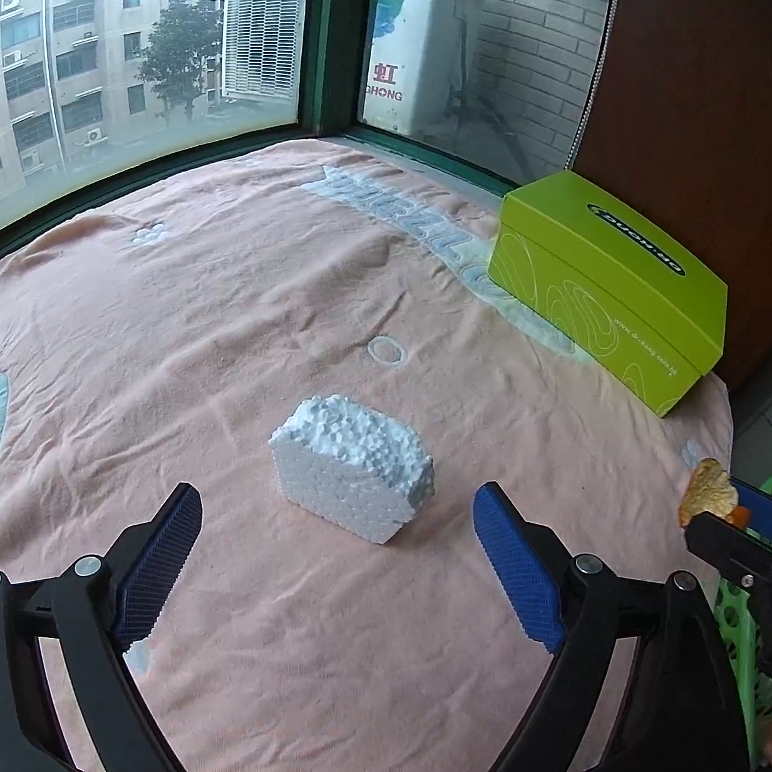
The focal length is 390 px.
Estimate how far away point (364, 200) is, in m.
0.408
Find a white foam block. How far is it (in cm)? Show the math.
Position in the image: (358, 468)
Opposite edges: (277, 428), (425, 501)
Span in pixels = sqrt((425 - 277)^2 + (501 - 428)^2) = 165 px
True span ≈ 6.2 cm
Distance from the camera = focal length * true span / span in pixels = 390 * 6.2 / 165 = 14.7 cm
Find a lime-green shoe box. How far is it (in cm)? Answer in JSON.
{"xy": [587, 262], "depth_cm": 23.1}
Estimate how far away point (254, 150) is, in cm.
52.0
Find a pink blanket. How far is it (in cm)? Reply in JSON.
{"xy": [153, 357], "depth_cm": 23.9}
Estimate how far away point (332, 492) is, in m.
0.155
